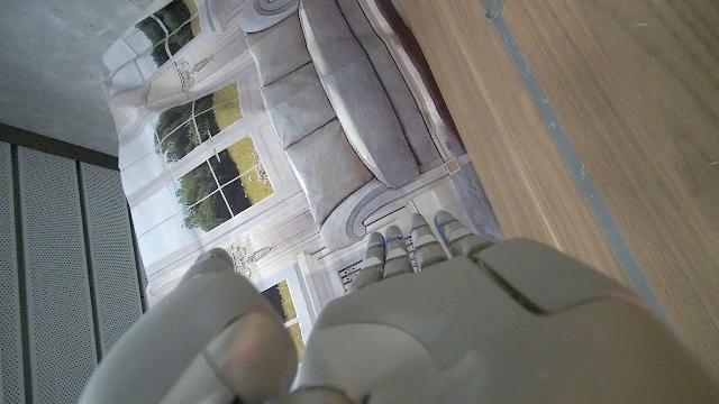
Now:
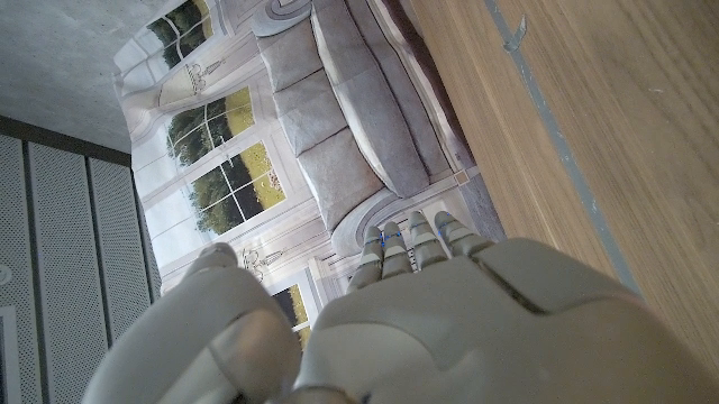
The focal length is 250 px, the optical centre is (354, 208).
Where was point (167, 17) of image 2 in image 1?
[156, 16]
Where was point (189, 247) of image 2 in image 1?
[176, 245]
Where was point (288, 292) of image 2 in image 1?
[276, 288]
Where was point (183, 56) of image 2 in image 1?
[172, 54]
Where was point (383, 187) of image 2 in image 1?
[373, 178]
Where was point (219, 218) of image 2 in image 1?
[207, 214]
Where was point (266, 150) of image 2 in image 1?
[254, 144]
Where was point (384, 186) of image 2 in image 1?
[374, 177]
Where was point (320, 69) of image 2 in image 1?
[308, 62]
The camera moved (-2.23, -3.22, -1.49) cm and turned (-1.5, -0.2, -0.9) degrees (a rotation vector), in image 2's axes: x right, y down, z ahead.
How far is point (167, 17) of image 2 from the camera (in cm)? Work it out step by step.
Match in image 1: (156, 16)
Lens distortion: small, but non-square pixels can throw off triangulation
Depth ≈ 79.0 cm
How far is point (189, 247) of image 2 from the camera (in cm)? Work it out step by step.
Match in image 1: (176, 245)
Lens distortion: small
With the camera's turn undone = (176, 245) rotated by (1.5, 0.2, 0.9) degrees = (177, 235)
Shift in x = 177 - 189 = -12 px
Pixels from centre = 177 - 354 = -177 px
Depth = (focal length * move right - pixels from centre * move ahead) / shift = (250 * (-2.23) - (-177) * (-1.49)) / (-12) = (-557.5 - 263.73) / (-12) = -821.23 / (-12) = 68.4 cm
